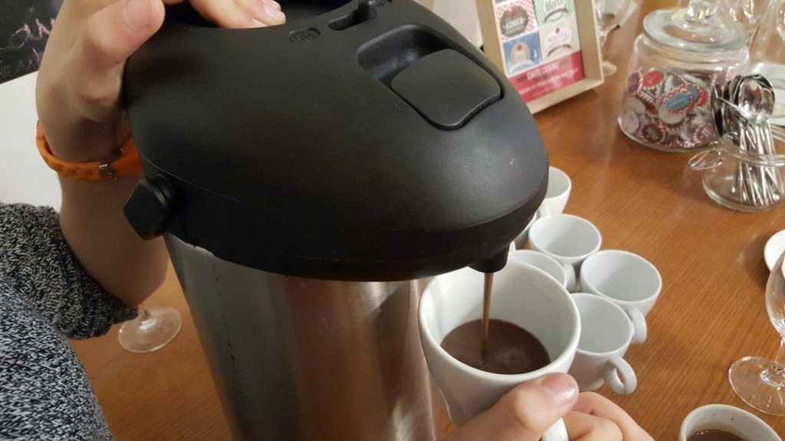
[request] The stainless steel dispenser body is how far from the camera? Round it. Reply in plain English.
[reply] The picture puts the stainless steel dispenser body at a depth of 45 cm.
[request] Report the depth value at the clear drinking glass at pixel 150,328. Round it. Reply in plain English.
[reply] The distance between the lens and the clear drinking glass at pixel 150,328 is 68 cm.
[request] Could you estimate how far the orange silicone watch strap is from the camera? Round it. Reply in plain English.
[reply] The orange silicone watch strap appears at a camera distance of 52 cm.
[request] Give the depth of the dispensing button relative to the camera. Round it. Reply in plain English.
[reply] The range from the camera to the dispensing button is 39 cm.
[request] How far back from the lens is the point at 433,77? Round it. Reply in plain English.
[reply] The point at 433,77 is at a depth of 39 cm.
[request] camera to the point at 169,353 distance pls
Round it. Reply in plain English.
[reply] The point at 169,353 is at a depth of 66 cm.
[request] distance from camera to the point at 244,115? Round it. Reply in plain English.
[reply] The point at 244,115 has a depth from the camera of 38 cm.
